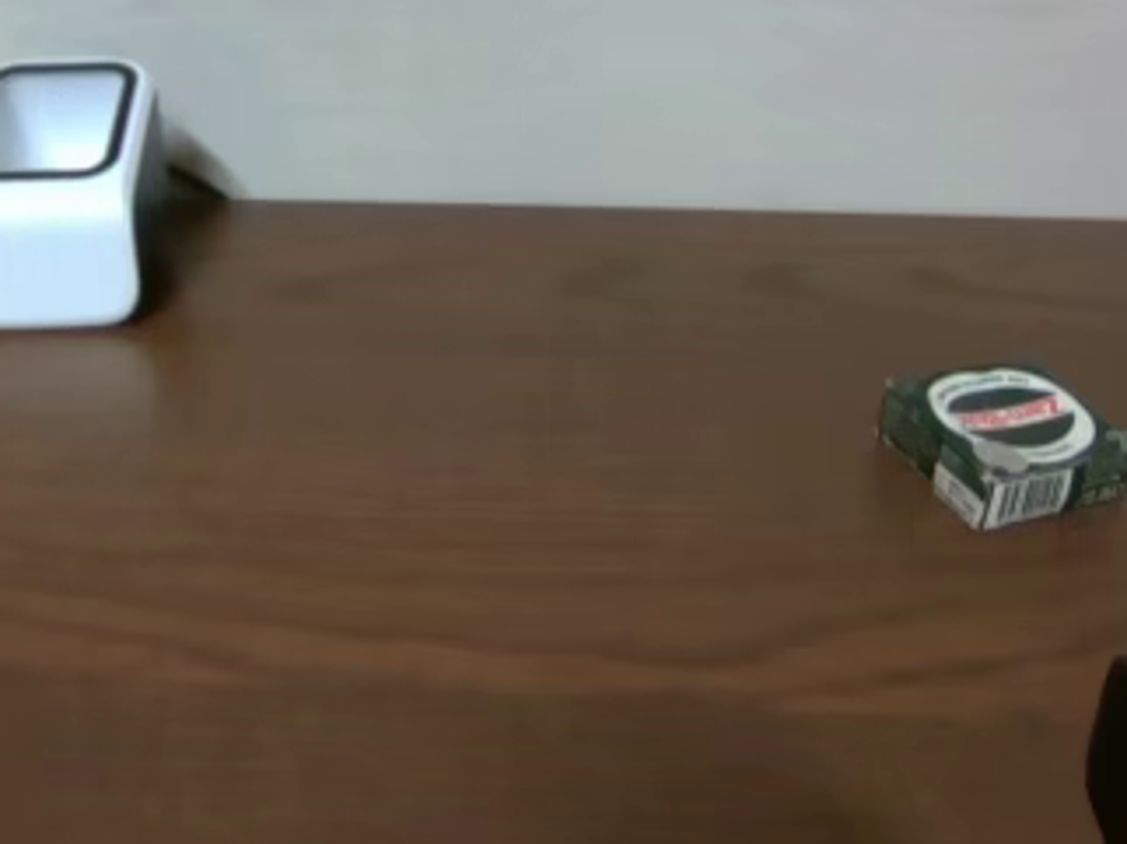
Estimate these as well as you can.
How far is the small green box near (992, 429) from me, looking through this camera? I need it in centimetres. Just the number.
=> 38.8
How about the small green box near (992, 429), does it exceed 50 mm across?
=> yes
